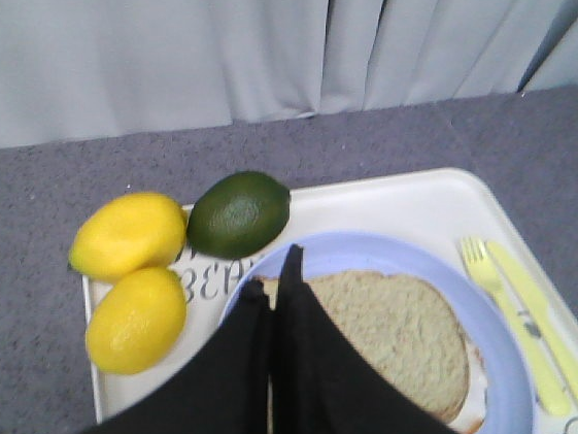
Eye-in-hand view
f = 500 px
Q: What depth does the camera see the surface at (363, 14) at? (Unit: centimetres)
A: about 43.6 cm
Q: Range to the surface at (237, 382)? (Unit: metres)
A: about 0.076 m
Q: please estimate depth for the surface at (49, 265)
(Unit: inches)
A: about 15.6 in
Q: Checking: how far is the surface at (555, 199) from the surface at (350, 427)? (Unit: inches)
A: about 21.7 in
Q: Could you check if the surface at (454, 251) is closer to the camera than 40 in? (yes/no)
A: yes
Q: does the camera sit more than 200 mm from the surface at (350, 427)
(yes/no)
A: no
